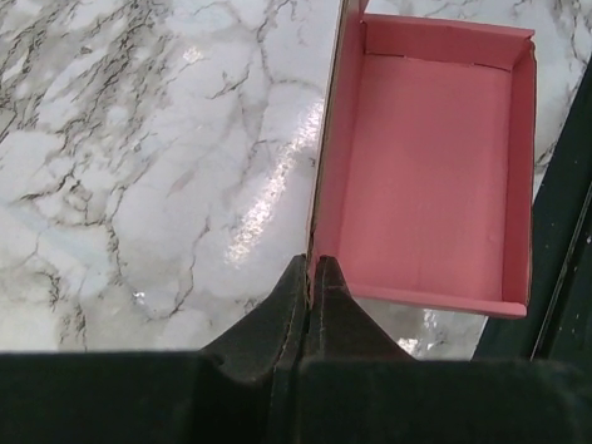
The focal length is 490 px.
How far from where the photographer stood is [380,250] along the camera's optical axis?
215 mm

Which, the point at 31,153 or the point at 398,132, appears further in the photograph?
the point at 31,153

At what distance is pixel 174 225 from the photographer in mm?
265

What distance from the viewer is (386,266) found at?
0.213 m

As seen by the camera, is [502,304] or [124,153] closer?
[502,304]

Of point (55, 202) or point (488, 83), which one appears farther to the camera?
point (55, 202)

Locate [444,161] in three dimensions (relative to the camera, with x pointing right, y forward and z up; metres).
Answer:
(0.069, 0.221, 0.028)

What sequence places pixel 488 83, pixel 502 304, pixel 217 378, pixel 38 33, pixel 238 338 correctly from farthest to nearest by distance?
pixel 38 33 → pixel 488 83 → pixel 502 304 → pixel 238 338 → pixel 217 378

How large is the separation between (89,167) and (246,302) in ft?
0.365

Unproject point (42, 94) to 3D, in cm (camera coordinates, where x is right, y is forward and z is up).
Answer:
(-14.0, 28.0, 7.1)

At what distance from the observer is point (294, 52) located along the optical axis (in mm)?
301

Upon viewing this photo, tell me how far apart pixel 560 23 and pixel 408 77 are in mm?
173

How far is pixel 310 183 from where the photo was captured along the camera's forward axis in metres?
0.277

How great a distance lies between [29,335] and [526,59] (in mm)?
268

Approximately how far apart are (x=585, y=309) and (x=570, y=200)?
6.6cm

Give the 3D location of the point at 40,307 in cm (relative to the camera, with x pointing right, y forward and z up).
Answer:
(-12.3, 24.8, -4.1)

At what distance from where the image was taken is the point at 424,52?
9.17 inches

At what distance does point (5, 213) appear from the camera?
26.0 cm

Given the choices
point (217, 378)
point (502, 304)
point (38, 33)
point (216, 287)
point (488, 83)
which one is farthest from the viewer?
point (38, 33)

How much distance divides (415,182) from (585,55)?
0.201 meters

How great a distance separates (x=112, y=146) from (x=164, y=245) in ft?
0.209

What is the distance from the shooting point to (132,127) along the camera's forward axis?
279 millimetres

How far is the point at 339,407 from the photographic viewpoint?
0.031 metres
